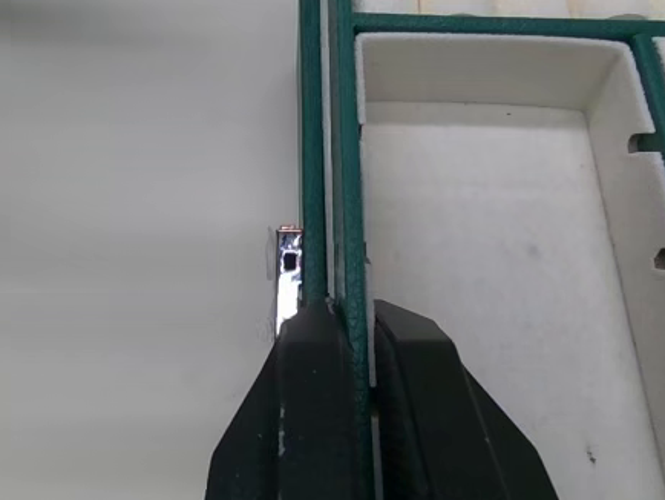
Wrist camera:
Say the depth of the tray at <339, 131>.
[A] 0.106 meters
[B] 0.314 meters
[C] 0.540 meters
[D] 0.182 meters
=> A
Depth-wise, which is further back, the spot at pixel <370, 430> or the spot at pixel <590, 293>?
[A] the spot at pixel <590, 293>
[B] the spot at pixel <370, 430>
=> A
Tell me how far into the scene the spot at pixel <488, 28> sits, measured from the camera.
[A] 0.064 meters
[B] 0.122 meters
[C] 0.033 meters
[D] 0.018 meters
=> B
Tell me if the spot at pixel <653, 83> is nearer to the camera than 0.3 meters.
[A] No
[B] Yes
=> B
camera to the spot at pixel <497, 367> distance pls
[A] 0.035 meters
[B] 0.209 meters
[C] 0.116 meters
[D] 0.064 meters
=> C
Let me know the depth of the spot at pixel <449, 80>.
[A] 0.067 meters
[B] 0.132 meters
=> B
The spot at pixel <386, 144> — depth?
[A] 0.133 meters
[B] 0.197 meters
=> A
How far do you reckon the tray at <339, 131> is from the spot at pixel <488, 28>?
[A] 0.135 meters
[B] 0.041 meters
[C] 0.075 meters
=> B
